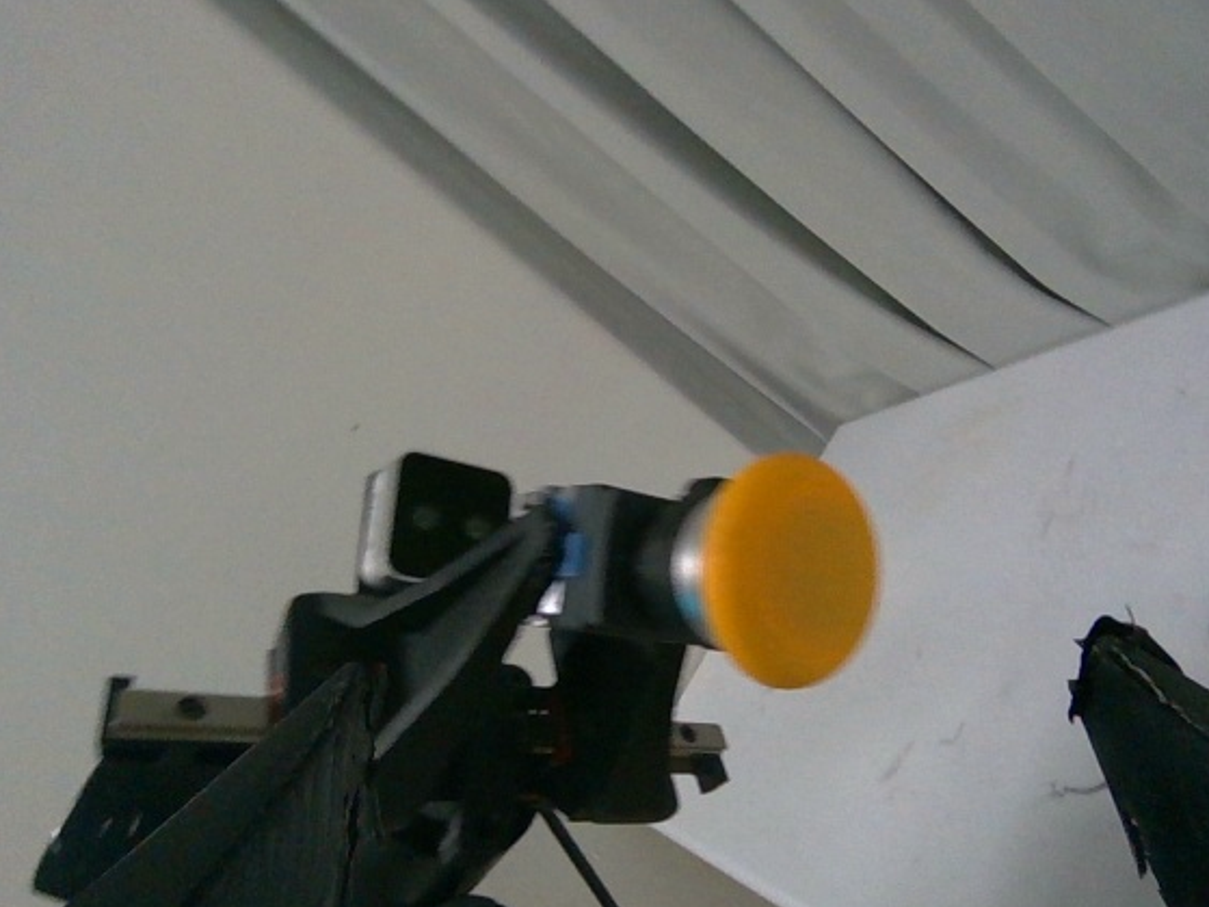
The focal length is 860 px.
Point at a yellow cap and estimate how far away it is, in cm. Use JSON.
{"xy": [786, 540], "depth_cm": 13.1}
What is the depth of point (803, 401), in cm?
96.3
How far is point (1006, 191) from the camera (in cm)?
58.0
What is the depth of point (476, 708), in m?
0.181
